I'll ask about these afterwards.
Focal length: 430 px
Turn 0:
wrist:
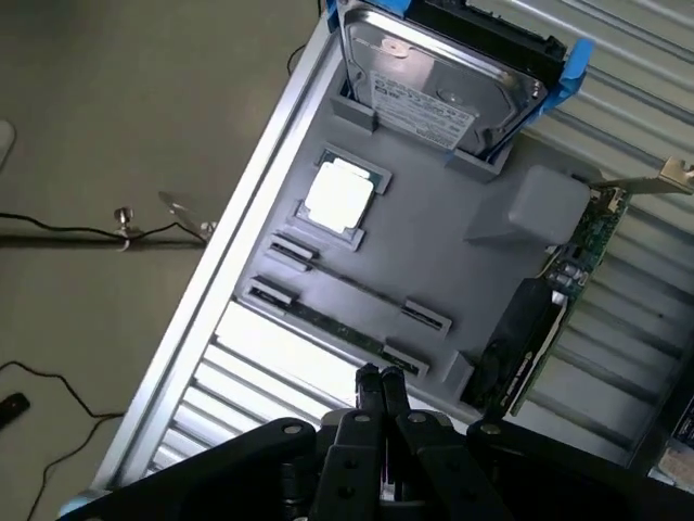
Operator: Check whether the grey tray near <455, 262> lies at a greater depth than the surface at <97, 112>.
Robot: No.
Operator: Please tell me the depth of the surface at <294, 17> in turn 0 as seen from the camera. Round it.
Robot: About 120 centimeters.
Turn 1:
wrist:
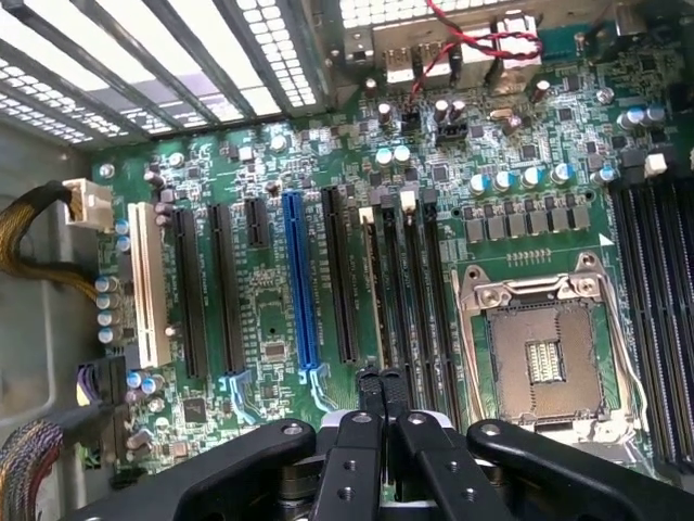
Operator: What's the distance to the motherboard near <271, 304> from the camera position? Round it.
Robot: About 23 centimeters.
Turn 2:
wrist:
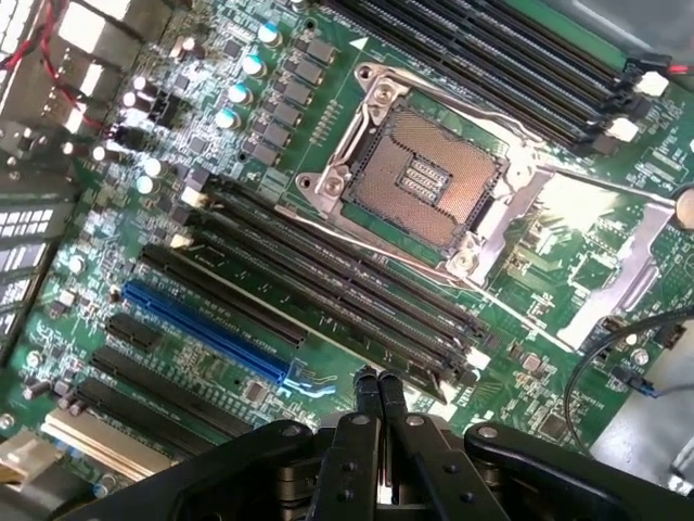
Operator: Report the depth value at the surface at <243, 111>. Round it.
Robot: About 20 centimeters.
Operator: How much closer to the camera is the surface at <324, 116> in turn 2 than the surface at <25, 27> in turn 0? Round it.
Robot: 108 centimeters.
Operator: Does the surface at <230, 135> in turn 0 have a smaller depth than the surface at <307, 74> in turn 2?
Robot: No.
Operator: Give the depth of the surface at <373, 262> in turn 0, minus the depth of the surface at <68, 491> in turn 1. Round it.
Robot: 11 centimeters.
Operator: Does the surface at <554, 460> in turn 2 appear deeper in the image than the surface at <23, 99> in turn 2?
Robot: No.
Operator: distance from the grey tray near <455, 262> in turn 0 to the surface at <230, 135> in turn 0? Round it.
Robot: About 105 centimeters.
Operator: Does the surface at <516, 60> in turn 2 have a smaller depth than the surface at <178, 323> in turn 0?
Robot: Yes.
